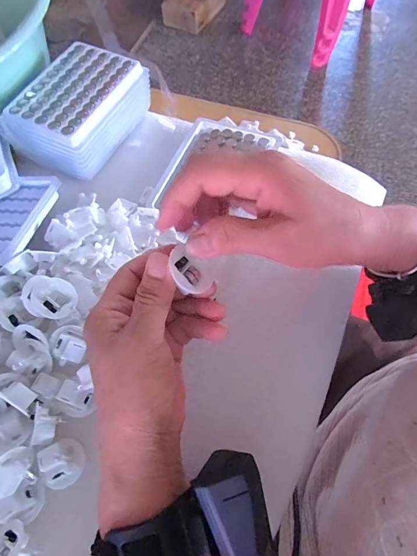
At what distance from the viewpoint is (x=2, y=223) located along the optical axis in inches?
12.54

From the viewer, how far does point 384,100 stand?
145.9 cm

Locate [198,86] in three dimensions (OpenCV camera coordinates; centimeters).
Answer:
(-3.8, -81.7, 157.2)

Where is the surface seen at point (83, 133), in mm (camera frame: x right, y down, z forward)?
(-117, -132, 339)

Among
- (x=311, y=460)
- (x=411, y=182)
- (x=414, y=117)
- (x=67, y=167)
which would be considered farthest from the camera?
(x=414, y=117)

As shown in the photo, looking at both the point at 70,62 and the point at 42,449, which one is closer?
the point at 42,449

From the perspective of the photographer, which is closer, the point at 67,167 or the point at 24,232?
the point at 24,232

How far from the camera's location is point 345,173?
352mm

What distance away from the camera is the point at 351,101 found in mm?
1472

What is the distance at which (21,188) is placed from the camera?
34.1 cm

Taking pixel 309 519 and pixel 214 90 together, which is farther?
pixel 214 90

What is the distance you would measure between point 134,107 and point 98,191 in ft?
0.354

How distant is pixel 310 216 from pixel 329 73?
1.647 meters

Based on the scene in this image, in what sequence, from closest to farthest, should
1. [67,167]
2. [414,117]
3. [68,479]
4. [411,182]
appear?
[68,479], [67,167], [411,182], [414,117]

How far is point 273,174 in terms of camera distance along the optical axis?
0.194 meters

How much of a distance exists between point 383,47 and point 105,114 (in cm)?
177.3

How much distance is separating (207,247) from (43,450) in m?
0.182

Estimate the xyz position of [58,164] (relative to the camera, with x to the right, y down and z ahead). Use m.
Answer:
(-0.152, -0.113, 0.366)

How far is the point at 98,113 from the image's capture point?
1.149ft

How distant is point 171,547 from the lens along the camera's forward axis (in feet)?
0.547

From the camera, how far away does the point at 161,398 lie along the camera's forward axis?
0.190 meters

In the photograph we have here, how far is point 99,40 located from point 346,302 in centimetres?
227.7

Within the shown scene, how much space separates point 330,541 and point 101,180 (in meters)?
0.368
